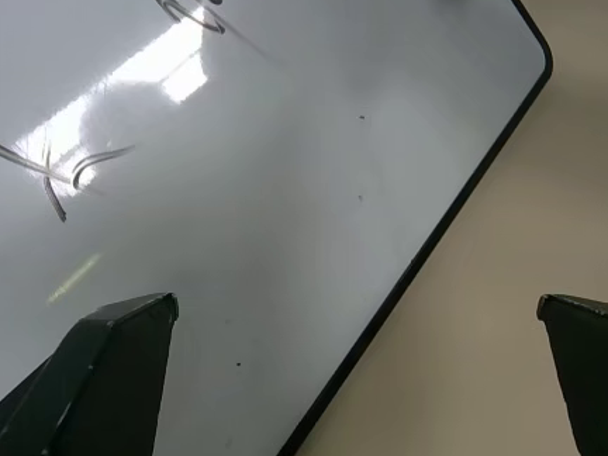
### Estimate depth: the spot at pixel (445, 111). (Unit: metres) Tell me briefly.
Estimated at 0.224 meters.

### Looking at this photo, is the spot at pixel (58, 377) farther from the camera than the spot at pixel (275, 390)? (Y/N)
N

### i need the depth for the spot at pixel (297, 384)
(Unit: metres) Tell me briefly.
Estimated at 0.168 meters.

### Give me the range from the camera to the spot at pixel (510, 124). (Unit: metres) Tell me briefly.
Close to 0.249 meters.

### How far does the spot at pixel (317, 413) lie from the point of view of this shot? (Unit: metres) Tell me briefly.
0.170 meters from the camera.

